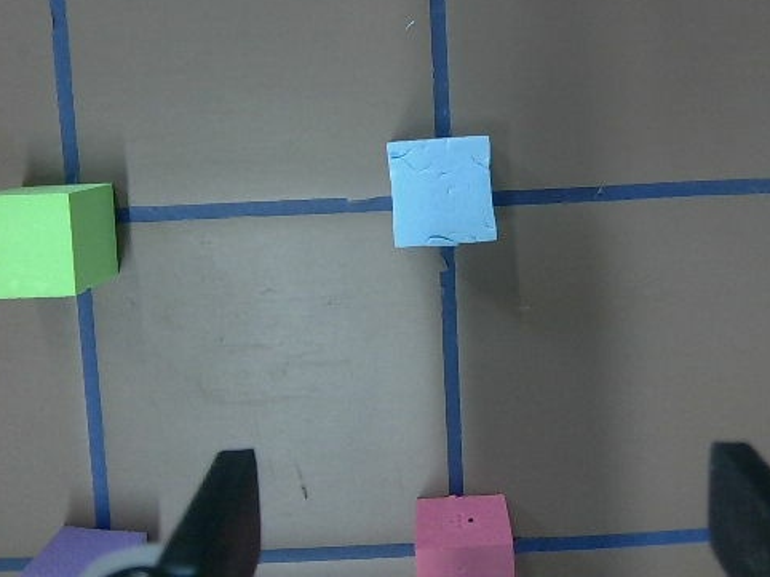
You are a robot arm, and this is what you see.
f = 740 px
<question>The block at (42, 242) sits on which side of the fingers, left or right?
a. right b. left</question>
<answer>b</answer>
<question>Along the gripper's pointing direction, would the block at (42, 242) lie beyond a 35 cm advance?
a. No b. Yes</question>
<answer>a</answer>
